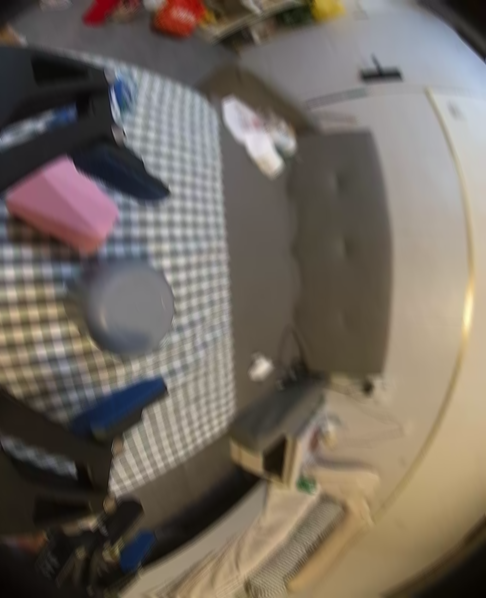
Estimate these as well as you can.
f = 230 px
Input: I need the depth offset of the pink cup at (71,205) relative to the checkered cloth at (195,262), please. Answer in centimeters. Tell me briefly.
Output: I'd say -16.6 cm.
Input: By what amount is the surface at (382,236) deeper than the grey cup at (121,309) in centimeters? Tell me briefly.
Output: That's about 66.8 cm.
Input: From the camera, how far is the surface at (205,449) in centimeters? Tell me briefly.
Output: Depth: 104.3 cm.
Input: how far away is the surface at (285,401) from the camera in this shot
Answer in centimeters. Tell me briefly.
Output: Close to 84.8 cm.
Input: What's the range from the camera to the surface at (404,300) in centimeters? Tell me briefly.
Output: 84.3 cm, roughly.
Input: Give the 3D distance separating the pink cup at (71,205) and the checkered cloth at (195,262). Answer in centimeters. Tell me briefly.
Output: They're about 18.4 cm apart.
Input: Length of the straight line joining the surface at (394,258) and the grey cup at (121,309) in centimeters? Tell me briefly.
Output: Close to 110.6 cm.
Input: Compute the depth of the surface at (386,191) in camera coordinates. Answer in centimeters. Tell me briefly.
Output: 76.4 cm.
